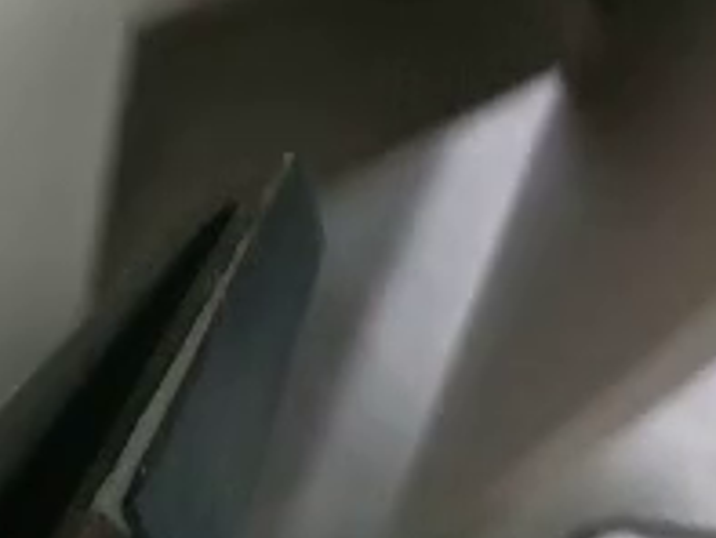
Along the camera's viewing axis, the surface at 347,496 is 79.1 cm out.
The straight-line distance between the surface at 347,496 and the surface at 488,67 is 29.7 cm.
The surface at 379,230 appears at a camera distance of 85.3 cm.
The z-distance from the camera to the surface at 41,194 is 47.0 cm.
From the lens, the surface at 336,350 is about 81.9 cm away.
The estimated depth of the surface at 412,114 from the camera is 76.8 cm.
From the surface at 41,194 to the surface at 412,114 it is 33.9 cm.
